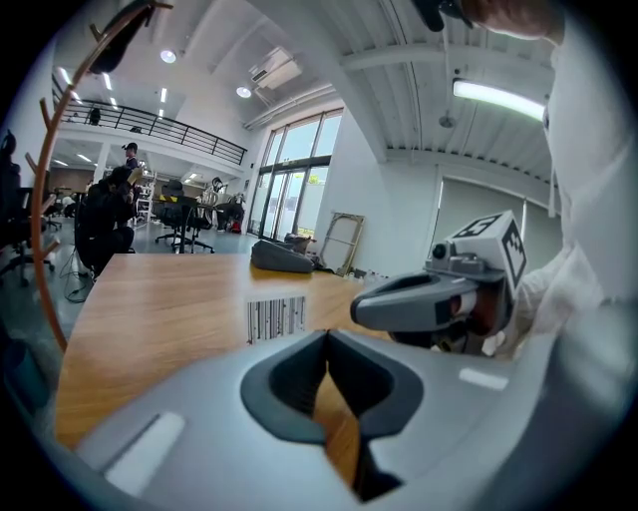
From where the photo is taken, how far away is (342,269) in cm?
290.7

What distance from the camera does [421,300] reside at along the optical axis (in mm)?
91

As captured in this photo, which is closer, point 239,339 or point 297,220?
point 239,339

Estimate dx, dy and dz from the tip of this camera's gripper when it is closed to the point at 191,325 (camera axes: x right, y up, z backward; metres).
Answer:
(-0.271, -0.090, -0.123)

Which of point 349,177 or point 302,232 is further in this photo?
point 302,232

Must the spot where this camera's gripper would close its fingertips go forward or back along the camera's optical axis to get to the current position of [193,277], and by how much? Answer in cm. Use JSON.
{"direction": "forward", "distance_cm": 30.3}

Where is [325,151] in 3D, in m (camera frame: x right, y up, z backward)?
(0.096, 2.843, -3.641)

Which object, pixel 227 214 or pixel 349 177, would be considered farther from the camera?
pixel 227 214

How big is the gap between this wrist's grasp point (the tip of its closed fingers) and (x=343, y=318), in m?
0.36

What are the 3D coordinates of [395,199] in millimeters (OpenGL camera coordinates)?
(1379, 1059, -2584)

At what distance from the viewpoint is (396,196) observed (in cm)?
257.3

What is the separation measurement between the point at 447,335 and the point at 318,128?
5284 mm

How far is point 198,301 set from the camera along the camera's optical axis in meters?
0.31

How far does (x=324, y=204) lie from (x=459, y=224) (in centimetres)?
280.1

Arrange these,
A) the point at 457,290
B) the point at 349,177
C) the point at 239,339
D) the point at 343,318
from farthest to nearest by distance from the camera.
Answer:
the point at 349,177 > the point at 343,318 > the point at 239,339 > the point at 457,290

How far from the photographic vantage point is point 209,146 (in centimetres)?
401.2

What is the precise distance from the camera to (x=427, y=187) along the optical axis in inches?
89.42

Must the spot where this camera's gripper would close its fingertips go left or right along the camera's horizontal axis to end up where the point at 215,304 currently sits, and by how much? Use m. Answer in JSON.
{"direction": "left", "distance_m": 0.278}

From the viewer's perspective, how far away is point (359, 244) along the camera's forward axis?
9.733 ft

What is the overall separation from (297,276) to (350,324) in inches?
14.94

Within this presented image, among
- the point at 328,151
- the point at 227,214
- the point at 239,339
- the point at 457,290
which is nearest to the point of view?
the point at 457,290

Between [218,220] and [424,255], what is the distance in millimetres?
5628

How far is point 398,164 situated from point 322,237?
2216 millimetres

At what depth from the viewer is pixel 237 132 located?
14.775 ft

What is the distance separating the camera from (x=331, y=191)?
10.844ft

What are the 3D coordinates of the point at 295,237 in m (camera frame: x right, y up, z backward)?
(-0.618, 0.427, -3.483)

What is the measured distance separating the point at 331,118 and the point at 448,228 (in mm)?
4278
